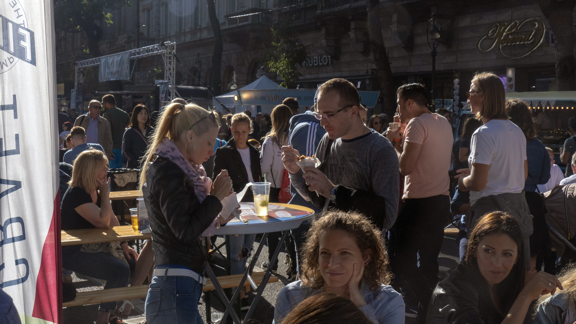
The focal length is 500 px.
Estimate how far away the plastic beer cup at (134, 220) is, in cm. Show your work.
Edges: (133, 208), (136, 230)
Physical size ~ 17.9 cm
Apparent size = sqrt((136 - 133)**2 + (230 - 208)**2) = 22 px
Depth = focal length * physical size / apparent size = 500 * 17.9 / 22 = 406.8 cm
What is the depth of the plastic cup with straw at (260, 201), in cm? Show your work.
Edges: (260, 182), (260, 216)
Physical size ~ 23.3 cm
Apparent size = 216 - 182 = 34 px
Depth = focal length * physical size / apparent size = 500 * 23.3 / 34 = 342.6 cm
